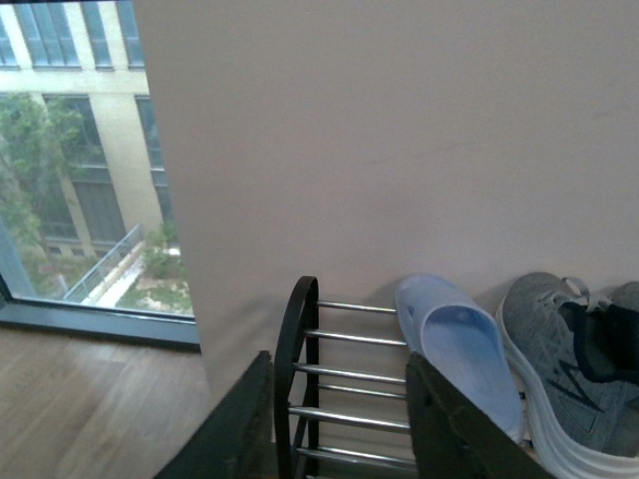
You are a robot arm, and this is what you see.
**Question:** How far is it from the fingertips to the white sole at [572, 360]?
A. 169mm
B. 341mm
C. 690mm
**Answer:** B

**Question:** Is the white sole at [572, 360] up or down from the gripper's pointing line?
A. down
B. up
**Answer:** A

